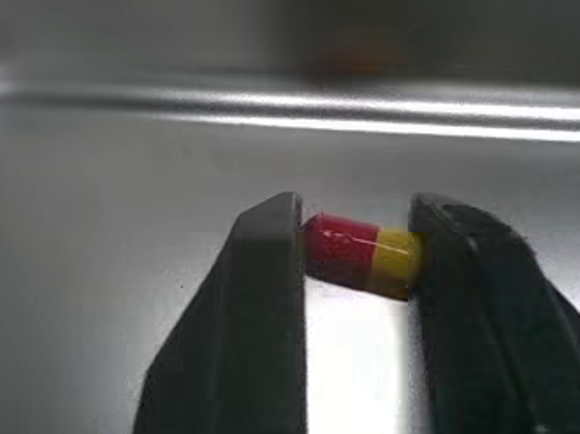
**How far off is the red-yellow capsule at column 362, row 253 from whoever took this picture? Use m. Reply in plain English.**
The red-yellow capsule at column 362, row 253 is at a depth of 0.10 metres.

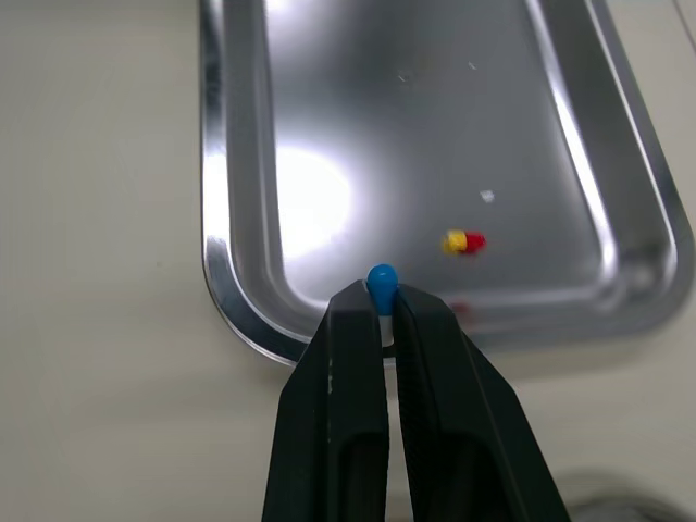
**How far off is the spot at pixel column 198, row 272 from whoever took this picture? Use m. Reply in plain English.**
The spot at pixel column 198, row 272 is at a depth of 0.18 metres.

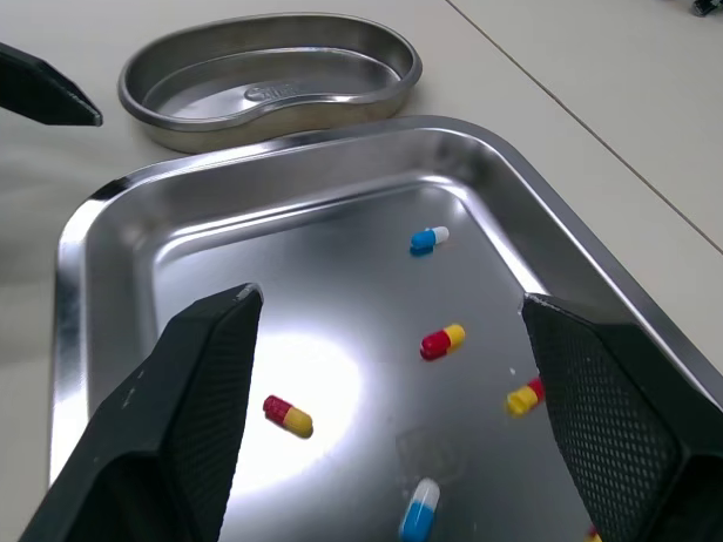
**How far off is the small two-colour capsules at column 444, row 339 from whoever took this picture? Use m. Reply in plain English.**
The small two-colour capsules at column 444, row 339 is at a depth of 0.19 metres.

